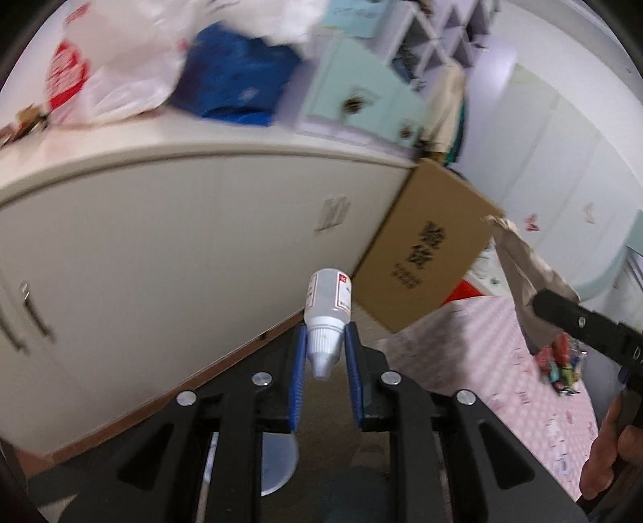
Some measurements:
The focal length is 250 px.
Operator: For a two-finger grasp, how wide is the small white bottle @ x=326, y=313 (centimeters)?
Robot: 1.9 cm
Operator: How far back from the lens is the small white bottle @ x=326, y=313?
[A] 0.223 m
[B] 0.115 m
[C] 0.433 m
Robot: [B] 0.115 m
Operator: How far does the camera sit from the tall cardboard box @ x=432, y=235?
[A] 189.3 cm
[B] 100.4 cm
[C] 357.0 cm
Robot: [B] 100.4 cm
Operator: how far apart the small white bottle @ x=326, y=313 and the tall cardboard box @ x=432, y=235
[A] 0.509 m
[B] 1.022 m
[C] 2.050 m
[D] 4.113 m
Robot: [B] 1.022 m
